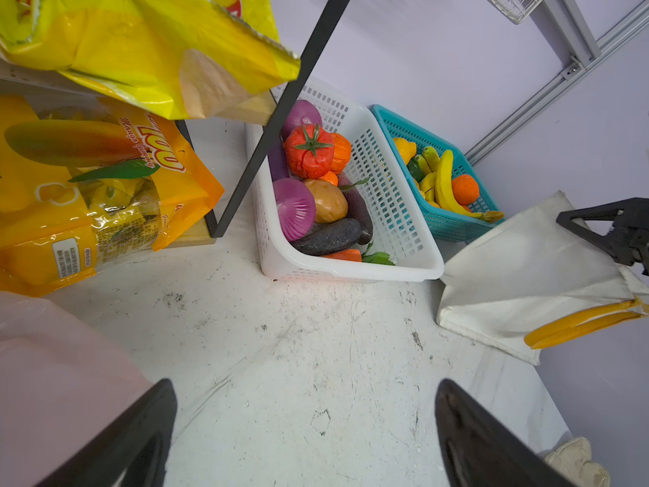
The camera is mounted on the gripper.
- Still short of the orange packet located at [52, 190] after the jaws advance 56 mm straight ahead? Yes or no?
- Yes.
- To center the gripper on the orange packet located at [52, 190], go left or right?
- Left.
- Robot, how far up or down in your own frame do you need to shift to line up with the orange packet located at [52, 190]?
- Up 28 mm.
